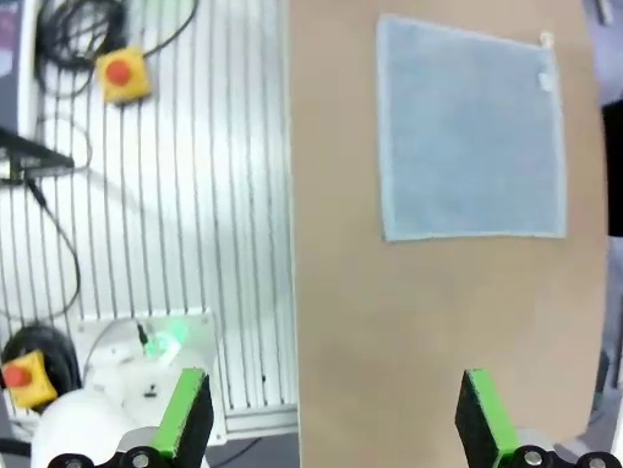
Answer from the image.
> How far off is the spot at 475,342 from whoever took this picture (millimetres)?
About 658 millimeters from the camera.
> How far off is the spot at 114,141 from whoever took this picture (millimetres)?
About 672 millimeters from the camera.
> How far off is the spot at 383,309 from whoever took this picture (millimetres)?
About 625 millimeters from the camera.
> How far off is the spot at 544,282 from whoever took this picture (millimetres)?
About 683 millimeters from the camera.
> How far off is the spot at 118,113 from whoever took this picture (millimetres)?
About 671 millimeters from the camera.
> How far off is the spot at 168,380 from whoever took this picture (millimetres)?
About 577 millimeters from the camera.
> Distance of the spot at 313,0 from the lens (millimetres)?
The camera is 594 millimeters from the spot at 313,0.
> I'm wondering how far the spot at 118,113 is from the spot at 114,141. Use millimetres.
I get 48 millimeters.
